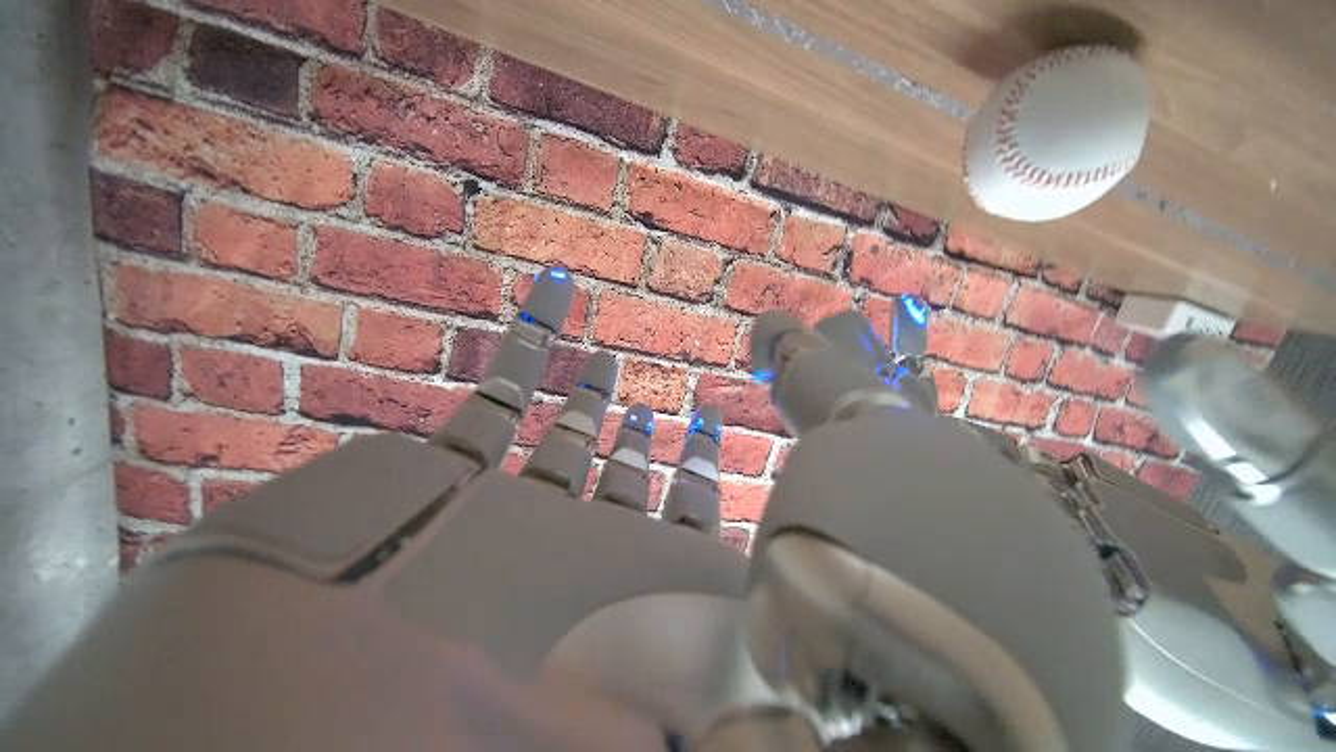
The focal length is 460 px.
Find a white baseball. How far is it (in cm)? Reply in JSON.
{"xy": [1055, 132], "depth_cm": 20.9}
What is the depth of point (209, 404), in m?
0.485
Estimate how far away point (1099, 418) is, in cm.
80.9
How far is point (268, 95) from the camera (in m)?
0.422
